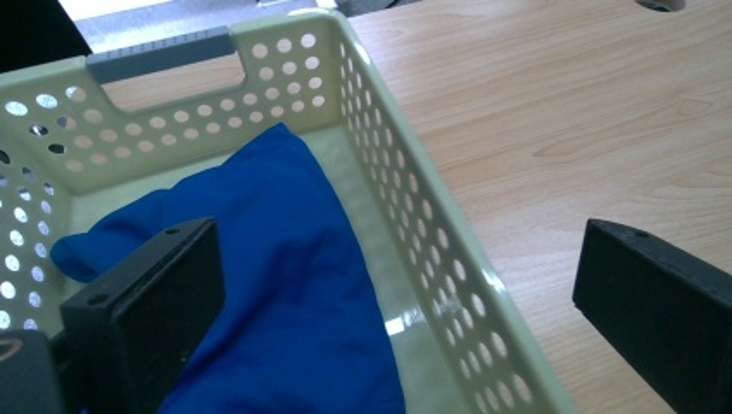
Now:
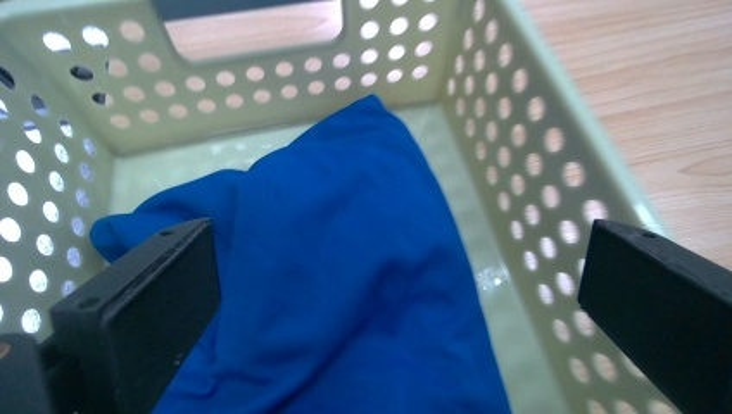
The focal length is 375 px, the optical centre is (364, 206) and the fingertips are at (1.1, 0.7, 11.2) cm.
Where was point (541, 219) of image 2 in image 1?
[413, 204]
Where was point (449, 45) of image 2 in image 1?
[334, 78]
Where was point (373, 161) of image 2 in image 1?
[276, 172]
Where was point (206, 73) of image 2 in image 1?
[141, 120]
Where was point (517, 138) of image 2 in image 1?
[389, 140]
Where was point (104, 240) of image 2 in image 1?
[63, 255]
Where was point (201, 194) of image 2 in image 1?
[138, 210]
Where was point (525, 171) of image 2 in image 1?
[398, 166]
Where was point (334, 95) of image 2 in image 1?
[251, 127]
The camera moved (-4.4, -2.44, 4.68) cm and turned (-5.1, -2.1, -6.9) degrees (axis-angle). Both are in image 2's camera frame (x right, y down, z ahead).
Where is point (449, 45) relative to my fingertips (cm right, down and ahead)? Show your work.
Match in image 1: (334, 78)
Lens distortion: small
With the camera's turn undone = (334, 78) rotated by (5.1, 2.1, 6.9) degrees = (365, 38)
Parallax in x = 365 − 449 = -84 px
Pixels from centre = 365 − 364 = 1 px
Depth = (focal length × move right − pixels from centre × move ahead) ÷ parallax = (375 × (-4.4) − 1 × 4.68) ÷ (-84) = (-1650 − 4.68) ÷ (-84) = -1654.68 ÷ (-84) = 19.7 cm
Right of the camera = (x − centre x) × depth ÷ focal length = (449 − 364) × 19.7 ÷ 375 = 4.5 cm
Down from the camera = (y − centre y) × depth ÷ focal length = (45 − 206) × 19.7 ÷ 375 = -8.5 cm
Offset = (right, down, depth) − fingertips = (4.5, -8.5, 19.7) − (1.1, 0.7, 11.2) = (3.4, -9.2, 8.5) cm
Would closing now pinch that exact spot? no
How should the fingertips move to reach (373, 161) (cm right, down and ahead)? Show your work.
Match in image 1: (276, 172)
Lens distortion: small
With the camera's turn undone = (276, 172) rotated by (5.1, 2.1, 6.9) degrees = (296, 129)
Parallax in x = 296 − 373 = -77 px
Pixels from centre = 296 − 364 = -68 px
Depth = (focal length × move right − pixels from centre × move ahead) ÷ parallax = (375 × (-4.4) − (-68) × 4.68) ÷ (-77) = (-1650 − (-318.24)) ÷ (-77) = -1331.76 ÷ (-77) = 17.3 cm
Right of the camera = (x − centre x) × depth ÷ focal length = (373 − 364) × 17.3 ÷ 375 = 0.4 cm
Down from the camera = (y − centre y) × depth ÷ focal length = (161 − 206) × 17.3 ÷ 375 = -2.1 cm
Offset = (right, down, depth) − fingertips = (0.4, -2.1, 17.3) − (1.1, 0.7, 11.2) = (-0.7, -2.8, 6.1) cm
Would closing now pinch that exact spot? no
